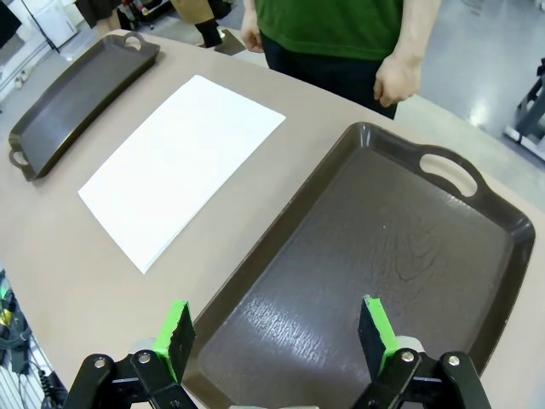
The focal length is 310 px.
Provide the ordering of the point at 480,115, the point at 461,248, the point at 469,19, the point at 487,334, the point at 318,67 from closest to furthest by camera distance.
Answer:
the point at 487,334, the point at 461,248, the point at 318,67, the point at 480,115, the point at 469,19

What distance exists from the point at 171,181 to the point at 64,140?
27.8cm

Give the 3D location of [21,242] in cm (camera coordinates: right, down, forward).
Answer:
(-47.3, 5.3, 43.6)

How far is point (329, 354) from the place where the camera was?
293mm

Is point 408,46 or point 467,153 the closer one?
point 408,46

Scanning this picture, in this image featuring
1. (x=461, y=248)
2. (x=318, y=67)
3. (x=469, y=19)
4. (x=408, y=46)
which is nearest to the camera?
(x=461, y=248)

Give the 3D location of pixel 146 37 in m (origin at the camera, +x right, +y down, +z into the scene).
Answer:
(-0.315, -0.435, 0.624)

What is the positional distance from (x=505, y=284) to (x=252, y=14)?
738mm

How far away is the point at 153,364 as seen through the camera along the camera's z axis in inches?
3.55

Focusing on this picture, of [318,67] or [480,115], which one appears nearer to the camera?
[318,67]

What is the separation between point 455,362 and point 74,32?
181.98 inches

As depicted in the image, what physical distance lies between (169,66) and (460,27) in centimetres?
248.3

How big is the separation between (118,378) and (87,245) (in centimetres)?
39.0

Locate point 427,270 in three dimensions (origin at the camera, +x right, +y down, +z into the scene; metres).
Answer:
(0.171, 0.063, 0.312)

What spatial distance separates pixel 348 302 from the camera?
0.313m

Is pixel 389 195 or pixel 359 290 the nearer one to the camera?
pixel 359 290

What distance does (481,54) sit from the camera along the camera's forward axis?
1.709 meters

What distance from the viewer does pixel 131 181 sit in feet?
1.440

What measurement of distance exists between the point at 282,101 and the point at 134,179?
0.259 m

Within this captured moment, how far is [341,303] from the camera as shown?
31.4cm

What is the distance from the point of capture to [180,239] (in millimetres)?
384

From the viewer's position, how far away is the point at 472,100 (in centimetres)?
154.6

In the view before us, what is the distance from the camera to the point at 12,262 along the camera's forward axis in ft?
1.380
